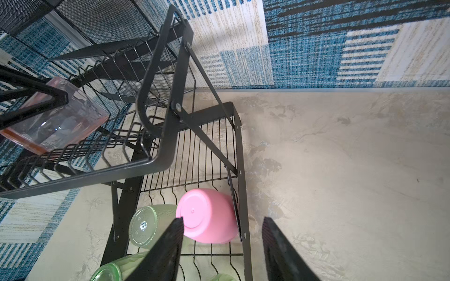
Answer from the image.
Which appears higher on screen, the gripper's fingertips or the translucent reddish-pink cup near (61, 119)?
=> the translucent reddish-pink cup near (61, 119)
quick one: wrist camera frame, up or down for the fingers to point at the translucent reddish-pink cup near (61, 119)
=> up
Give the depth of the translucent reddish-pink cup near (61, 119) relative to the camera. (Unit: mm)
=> 224 millimeters
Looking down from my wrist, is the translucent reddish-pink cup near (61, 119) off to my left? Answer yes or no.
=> yes
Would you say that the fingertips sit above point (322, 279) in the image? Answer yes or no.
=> yes
